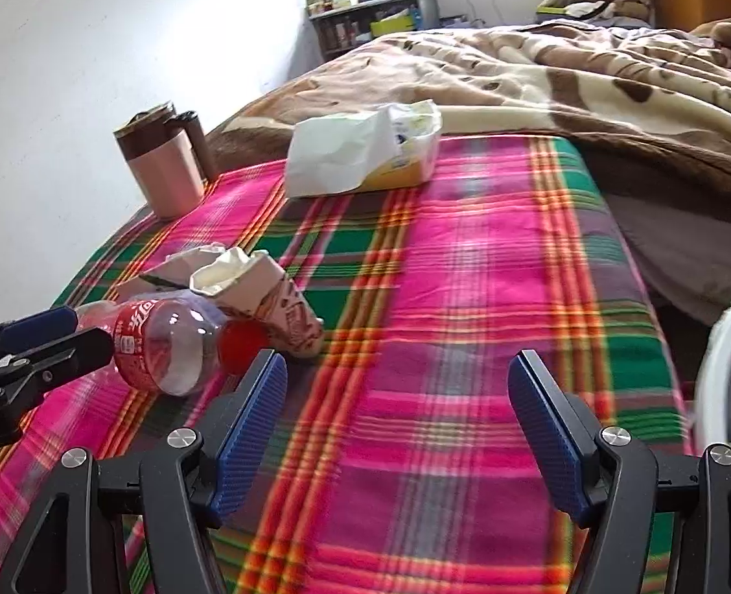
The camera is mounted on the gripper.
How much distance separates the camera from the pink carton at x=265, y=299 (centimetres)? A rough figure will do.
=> 19 centimetres, roughly.
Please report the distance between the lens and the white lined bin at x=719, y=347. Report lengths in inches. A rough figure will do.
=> Roughly 6 inches.
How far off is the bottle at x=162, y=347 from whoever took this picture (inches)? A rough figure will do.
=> It's about 8 inches away.
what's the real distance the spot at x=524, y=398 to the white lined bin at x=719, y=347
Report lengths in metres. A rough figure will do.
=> Around 0.15 metres.
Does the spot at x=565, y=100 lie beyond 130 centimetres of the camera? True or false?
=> false
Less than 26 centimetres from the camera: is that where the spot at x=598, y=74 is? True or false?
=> false
